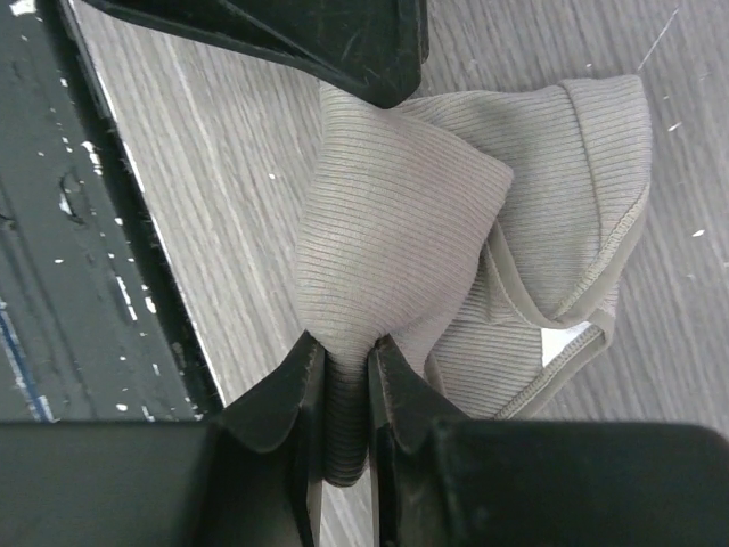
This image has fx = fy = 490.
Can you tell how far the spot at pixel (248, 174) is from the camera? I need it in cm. Approximately 17.0 cm
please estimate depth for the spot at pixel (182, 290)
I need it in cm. Approximately 17.7 cm
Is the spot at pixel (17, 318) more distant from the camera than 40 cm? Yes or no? No
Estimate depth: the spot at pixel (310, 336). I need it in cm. Approximately 13.3 cm
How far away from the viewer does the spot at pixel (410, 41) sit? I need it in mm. Approximately 108 mm
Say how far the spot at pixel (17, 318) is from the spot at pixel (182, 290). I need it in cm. Approximately 6.7 cm
